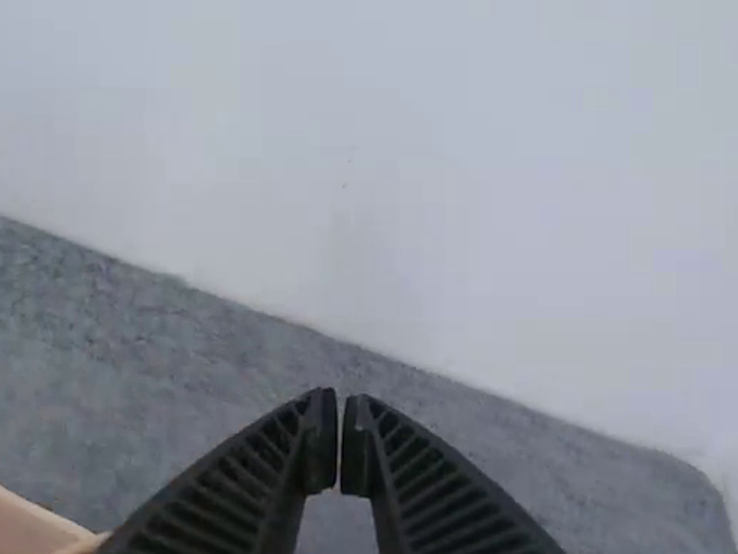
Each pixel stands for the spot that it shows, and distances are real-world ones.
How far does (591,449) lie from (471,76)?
0.335 metres

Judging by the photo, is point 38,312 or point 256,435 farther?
point 38,312

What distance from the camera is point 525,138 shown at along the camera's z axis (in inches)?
16.60

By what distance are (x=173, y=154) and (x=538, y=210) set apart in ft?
0.816

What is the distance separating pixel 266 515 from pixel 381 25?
33.7cm

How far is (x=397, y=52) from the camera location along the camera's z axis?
0.387m

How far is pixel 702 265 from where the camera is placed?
1.593 ft

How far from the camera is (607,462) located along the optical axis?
1.788 ft

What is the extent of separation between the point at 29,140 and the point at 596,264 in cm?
39.5

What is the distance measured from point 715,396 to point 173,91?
51.4cm

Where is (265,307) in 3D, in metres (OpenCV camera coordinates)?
(-0.079, 0.023, 0.495)

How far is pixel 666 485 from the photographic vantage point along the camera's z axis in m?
0.558

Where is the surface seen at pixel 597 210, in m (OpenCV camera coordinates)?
(0.161, -0.047, 0.455)

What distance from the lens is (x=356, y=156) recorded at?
1.400 ft

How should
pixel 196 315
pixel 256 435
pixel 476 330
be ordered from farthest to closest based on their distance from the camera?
pixel 476 330 → pixel 196 315 → pixel 256 435

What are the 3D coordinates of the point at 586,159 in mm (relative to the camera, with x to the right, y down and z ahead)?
(145, -79, 431)

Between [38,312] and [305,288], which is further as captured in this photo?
[305,288]

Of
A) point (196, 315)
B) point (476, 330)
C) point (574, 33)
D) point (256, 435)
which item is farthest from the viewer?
point (476, 330)

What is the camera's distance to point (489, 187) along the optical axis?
443 millimetres

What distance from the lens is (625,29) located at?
1.250 feet

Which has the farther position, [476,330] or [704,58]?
[476,330]

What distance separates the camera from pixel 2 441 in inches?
12.91

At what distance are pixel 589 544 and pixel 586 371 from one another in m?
0.147
